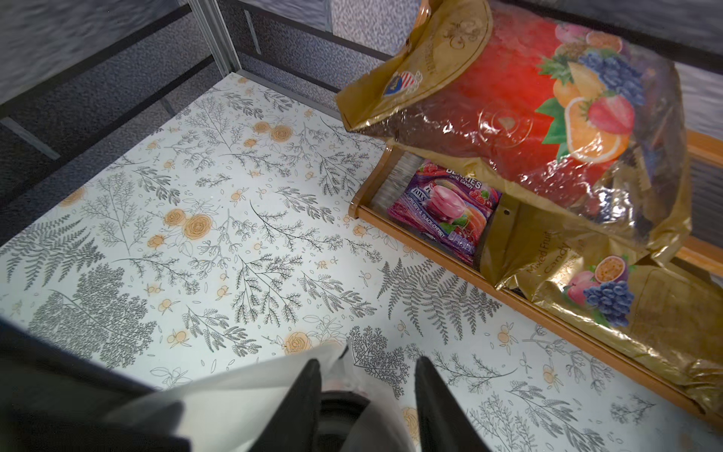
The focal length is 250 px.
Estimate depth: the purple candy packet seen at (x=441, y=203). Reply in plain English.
The range from the camera to the purple candy packet seen at (x=441, y=203) is 349 mm.

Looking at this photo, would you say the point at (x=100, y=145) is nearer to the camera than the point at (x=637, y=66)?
No.

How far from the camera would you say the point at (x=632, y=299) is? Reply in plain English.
The z-distance from the camera to the point at (x=632, y=299) is 277 mm.

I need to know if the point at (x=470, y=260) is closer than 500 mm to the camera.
Yes.

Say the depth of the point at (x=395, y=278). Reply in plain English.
Measured from the camera, the point at (x=395, y=278) is 339 mm away.

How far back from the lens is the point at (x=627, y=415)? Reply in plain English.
Seen from the camera, the point at (x=627, y=415) lies at a depth of 276 mm.

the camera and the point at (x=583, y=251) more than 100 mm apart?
Yes.

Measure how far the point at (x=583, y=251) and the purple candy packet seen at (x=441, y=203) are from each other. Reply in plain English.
distance from the point at (x=583, y=251) to the purple candy packet seen at (x=441, y=203) is roughly 165 mm

